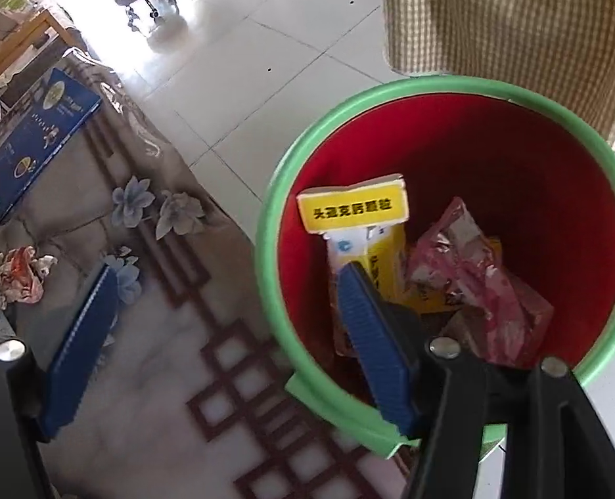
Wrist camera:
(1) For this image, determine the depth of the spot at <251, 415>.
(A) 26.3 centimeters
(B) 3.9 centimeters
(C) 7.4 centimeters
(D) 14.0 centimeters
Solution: A
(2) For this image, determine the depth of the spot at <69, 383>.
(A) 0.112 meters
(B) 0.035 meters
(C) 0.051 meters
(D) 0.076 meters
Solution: D
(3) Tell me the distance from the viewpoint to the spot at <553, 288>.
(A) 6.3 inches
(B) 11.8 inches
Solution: B
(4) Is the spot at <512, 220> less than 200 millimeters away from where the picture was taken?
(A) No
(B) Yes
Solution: A
